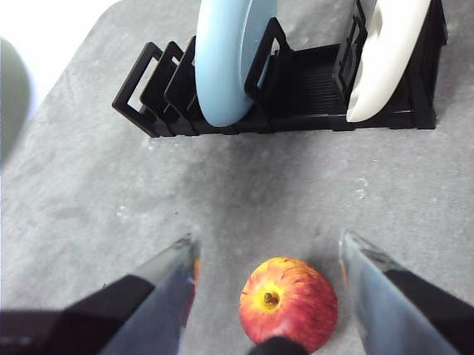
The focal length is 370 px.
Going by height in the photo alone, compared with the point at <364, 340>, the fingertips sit higher.
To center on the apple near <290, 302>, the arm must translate right.
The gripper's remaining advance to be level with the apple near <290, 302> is 0.096 m.
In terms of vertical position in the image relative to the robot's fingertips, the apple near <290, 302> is further down.
